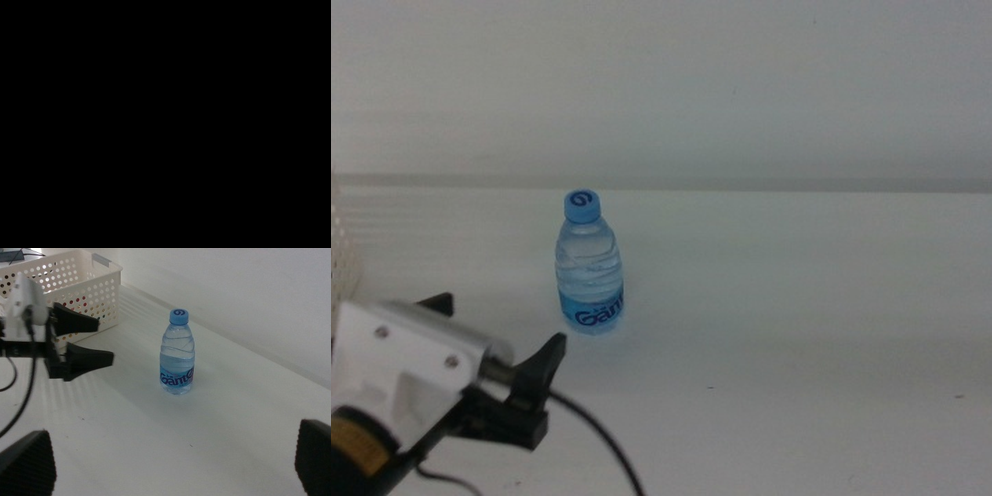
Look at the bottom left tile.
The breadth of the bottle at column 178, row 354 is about 6 centimetres.
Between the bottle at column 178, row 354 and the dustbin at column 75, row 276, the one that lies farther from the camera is the dustbin.
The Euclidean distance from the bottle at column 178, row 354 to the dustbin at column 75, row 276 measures 46 centimetres.
